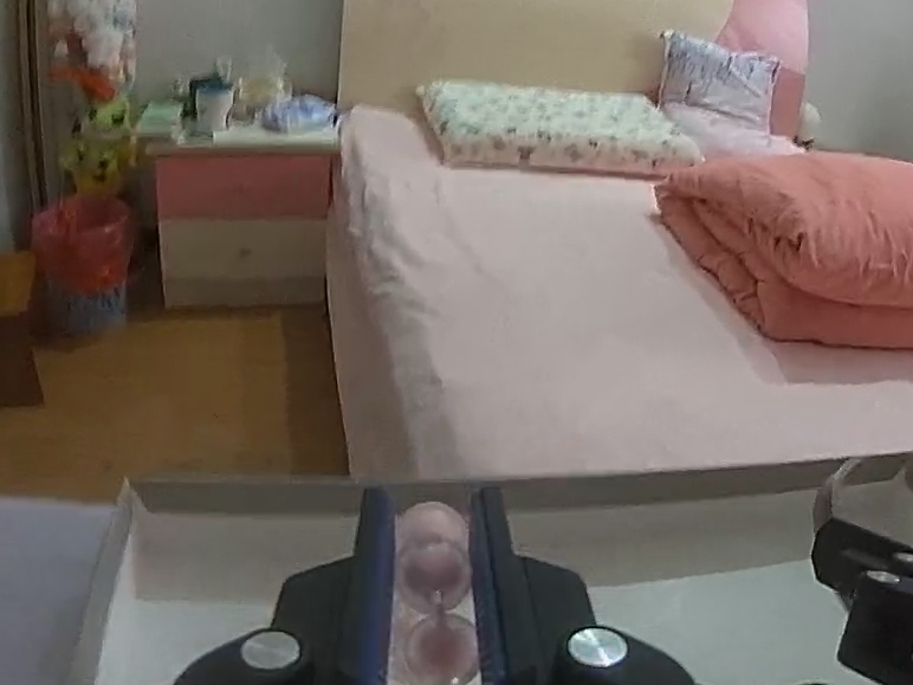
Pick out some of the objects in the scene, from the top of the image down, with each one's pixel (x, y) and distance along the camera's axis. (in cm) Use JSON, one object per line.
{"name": "floral pillow", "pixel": [699, 72], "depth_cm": 192.6}
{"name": "floral pillow", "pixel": [473, 123], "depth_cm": 163.7}
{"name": "pink nightstand", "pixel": [243, 213], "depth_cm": 173.8}
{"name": "red trash bin", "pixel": [82, 246], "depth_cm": 156.8}

